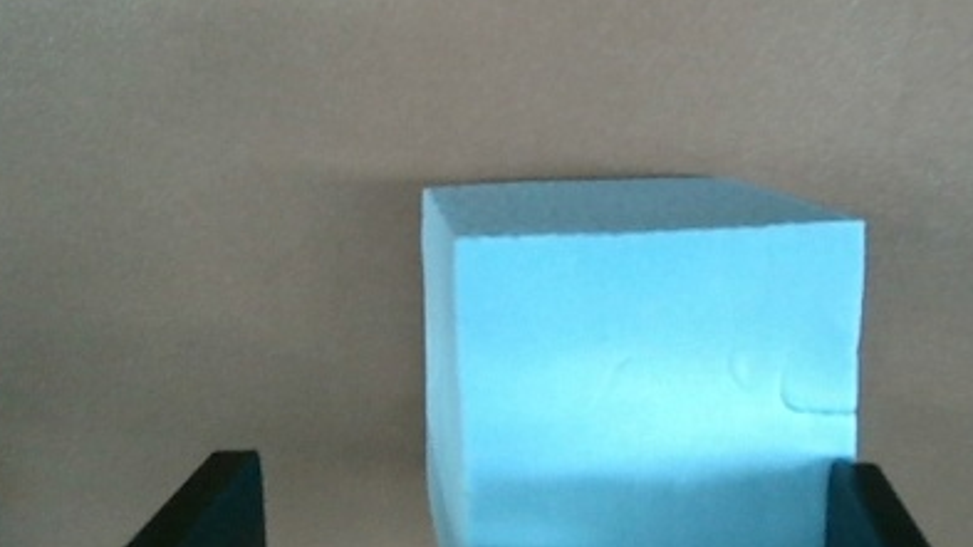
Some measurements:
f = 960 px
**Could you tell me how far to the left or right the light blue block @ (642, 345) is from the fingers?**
Estimate: 0.6 in right.

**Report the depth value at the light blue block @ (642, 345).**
The light blue block @ (642, 345) sits about 5.3 in away.

